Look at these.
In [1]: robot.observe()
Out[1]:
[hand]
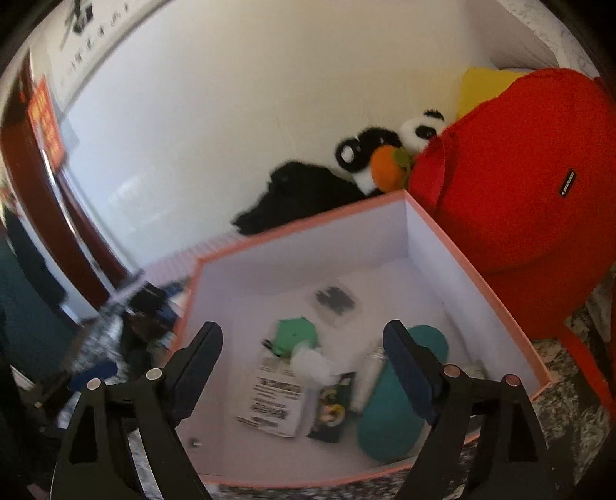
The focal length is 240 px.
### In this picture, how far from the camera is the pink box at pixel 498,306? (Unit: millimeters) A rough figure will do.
154 millimetres.

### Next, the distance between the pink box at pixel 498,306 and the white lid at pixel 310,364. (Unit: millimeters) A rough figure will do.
207 millimetres.

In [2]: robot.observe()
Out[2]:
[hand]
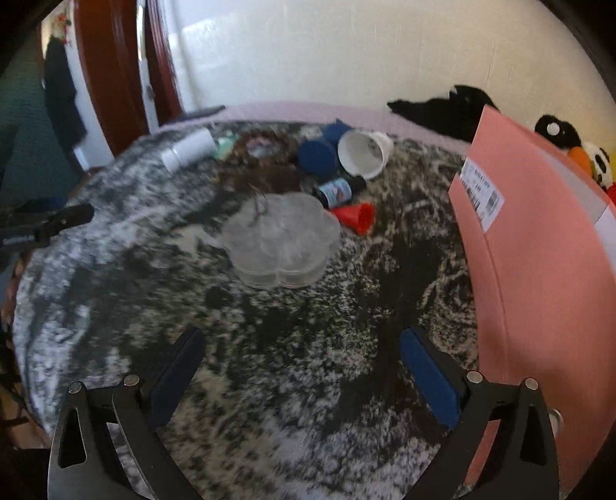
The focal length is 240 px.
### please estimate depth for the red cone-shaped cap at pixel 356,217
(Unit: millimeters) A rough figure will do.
212 millimetres.

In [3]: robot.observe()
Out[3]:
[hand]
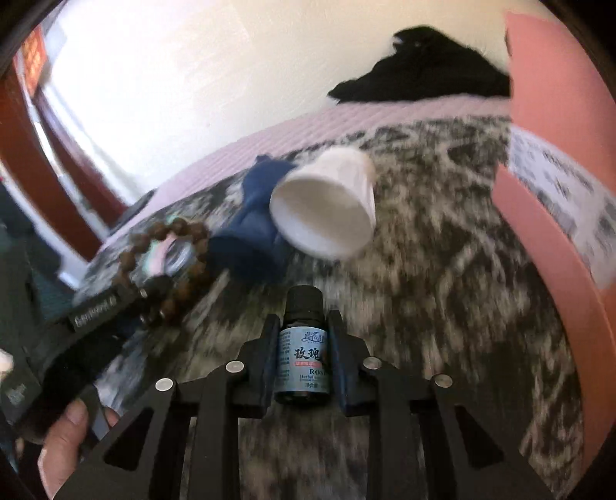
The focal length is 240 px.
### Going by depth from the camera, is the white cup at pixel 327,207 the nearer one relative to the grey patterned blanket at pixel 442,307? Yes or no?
No.

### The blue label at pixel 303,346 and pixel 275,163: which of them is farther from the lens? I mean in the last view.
Pixel 275,163.

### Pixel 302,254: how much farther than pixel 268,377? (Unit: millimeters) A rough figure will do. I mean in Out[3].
83 millimetres.

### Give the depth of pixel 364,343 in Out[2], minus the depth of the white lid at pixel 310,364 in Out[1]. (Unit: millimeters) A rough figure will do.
-98 millimetres.

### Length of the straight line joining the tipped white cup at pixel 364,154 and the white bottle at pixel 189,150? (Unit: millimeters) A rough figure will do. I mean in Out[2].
243 millimetres.

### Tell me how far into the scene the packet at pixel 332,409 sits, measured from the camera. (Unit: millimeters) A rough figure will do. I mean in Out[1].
223 millimetres.

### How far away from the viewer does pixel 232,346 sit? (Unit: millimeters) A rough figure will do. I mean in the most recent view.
138 millimetres.

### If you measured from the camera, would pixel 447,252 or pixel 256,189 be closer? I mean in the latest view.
Pixel 447,252.

